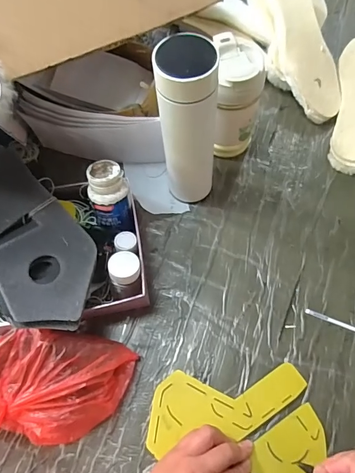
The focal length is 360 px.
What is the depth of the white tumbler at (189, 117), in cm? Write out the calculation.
Opposite edges: (185, 32), (185, 202)
Actual size: about 20.7 cm
Size in the image = 202 - 32 = 170 px
Depth = focal length * actual size / size in the image = 360 * 20.7 / 170 = 43.8 cm
